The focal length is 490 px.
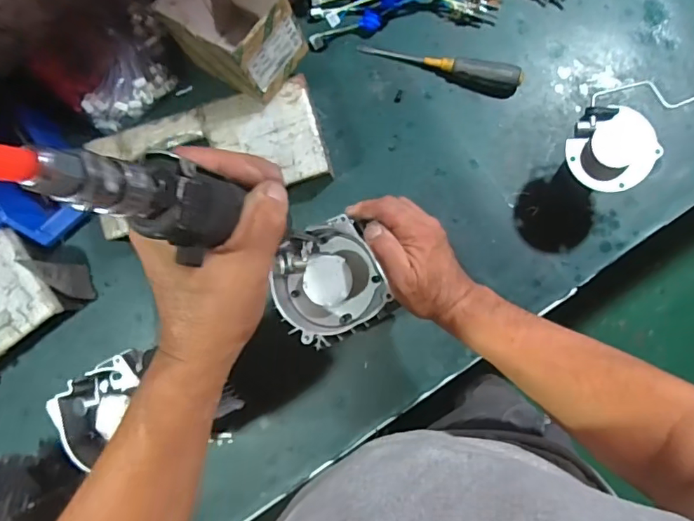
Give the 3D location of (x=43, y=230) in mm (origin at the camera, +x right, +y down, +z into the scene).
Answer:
(-435, -43, 741)

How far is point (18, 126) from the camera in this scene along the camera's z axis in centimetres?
70.9

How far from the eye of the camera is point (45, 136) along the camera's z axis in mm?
725

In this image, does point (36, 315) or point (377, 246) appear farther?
point (36, 315)

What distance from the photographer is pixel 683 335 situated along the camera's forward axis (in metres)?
1.236

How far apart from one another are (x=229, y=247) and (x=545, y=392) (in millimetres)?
276

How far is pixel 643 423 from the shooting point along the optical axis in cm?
32.9

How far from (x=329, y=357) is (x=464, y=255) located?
0.236m

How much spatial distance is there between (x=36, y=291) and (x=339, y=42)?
1.802 ft

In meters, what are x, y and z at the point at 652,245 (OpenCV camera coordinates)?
(0.855, -0.042, 1.335)

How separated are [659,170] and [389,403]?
1.589ft

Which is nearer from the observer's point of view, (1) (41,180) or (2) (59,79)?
(1) (41,180)

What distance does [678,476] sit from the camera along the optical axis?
0.994 feet

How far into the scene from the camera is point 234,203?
27.8 cm

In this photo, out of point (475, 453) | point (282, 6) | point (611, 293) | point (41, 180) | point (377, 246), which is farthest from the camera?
point (611, 293)

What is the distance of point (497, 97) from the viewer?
677 millimetres

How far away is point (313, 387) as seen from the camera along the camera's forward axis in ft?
2.318

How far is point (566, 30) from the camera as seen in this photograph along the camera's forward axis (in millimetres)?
666

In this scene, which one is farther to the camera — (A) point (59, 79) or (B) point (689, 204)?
(A) point (59, 79)

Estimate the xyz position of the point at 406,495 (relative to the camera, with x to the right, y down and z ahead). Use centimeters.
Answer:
(3.8, 14.9, 31.2)

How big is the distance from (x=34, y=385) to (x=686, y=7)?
1097mm

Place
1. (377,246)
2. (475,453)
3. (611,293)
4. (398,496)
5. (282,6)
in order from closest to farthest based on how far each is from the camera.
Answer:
1. (398,496)
2. (475,453)
3. (377,246)
4. (282,6)
5. (611,293)

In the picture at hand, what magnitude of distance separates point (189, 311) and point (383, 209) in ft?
0.769
